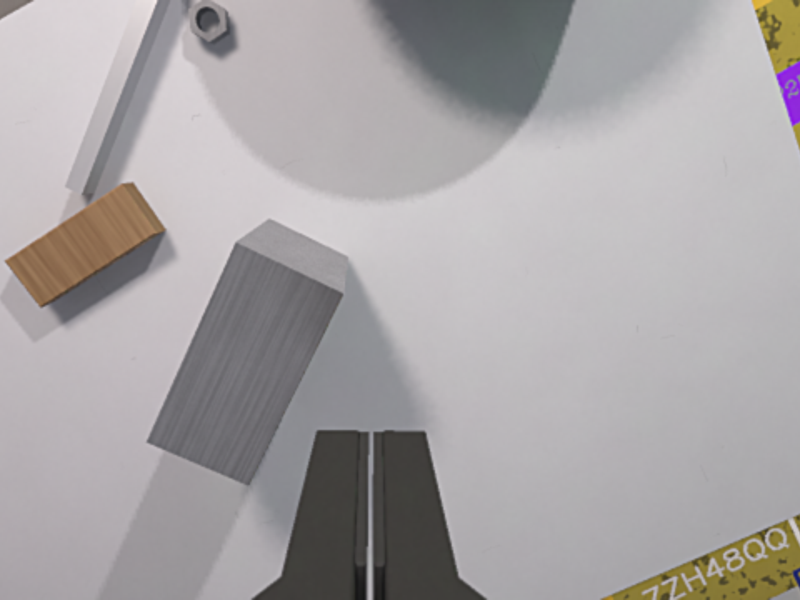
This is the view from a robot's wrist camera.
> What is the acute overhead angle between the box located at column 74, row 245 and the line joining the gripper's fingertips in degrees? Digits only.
32
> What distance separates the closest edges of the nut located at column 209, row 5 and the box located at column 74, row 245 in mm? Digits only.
76
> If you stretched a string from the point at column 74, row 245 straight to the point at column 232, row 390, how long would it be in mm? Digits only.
119
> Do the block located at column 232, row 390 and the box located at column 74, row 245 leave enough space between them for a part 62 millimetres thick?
Nope.
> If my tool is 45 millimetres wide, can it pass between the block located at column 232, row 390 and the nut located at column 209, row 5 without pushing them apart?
Yep.
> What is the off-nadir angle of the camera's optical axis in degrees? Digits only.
14
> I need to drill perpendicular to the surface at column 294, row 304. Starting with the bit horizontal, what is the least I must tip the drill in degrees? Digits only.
90
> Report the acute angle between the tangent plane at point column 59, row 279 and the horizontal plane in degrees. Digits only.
0
